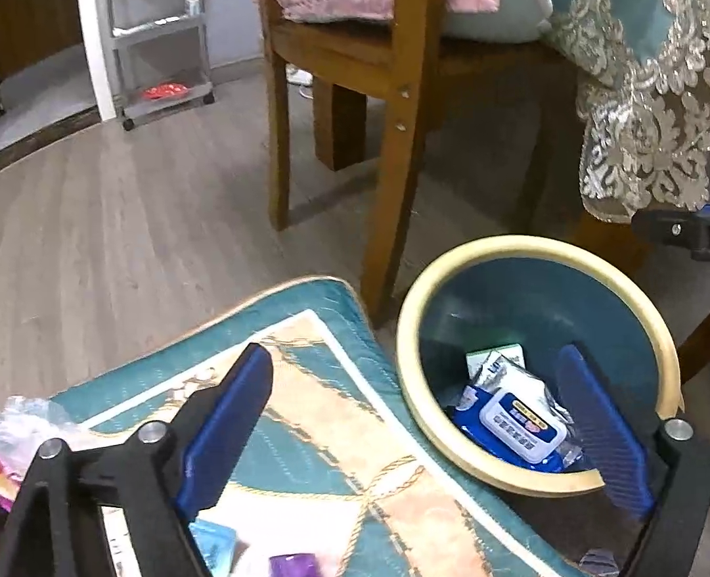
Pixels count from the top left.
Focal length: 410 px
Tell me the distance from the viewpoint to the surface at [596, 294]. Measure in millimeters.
Approximately 370 millimeters

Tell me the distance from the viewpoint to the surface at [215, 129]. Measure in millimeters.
Approximately 1104 millimeters

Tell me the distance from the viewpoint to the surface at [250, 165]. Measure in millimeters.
Approximately 963 millimeters

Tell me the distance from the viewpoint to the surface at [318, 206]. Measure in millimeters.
Approximately 854 millimeters

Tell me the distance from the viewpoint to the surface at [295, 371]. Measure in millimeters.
Approximately 326 millimeters

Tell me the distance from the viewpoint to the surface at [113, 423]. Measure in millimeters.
Approximately 287 millimeters

